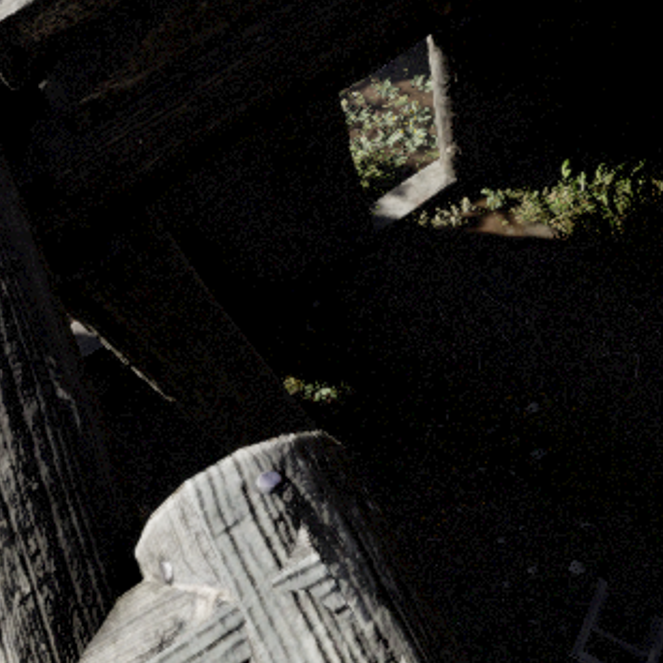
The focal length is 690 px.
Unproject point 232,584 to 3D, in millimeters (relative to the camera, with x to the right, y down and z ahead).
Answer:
(-143, 368, 1000)

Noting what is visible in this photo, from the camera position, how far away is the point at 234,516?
1.05 m

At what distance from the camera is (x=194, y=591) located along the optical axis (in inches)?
40.8

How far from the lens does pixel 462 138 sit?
7438 mm

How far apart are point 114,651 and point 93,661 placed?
1.5 inches

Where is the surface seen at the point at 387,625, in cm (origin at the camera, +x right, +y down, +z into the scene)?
(8, 41, 95)

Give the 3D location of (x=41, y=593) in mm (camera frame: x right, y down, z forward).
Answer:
(-459, 416, 1101)

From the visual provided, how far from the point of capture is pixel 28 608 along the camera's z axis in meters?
1.08

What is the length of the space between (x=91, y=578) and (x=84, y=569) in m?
0.02

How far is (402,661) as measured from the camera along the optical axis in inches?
36.2

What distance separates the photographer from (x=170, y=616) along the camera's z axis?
1023 millimetres

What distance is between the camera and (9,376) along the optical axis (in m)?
1.35

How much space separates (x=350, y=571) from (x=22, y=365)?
796 mm

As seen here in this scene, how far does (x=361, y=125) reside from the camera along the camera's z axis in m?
9.21

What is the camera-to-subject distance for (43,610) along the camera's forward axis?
1.09m

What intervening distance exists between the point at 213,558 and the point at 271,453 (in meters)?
0.18
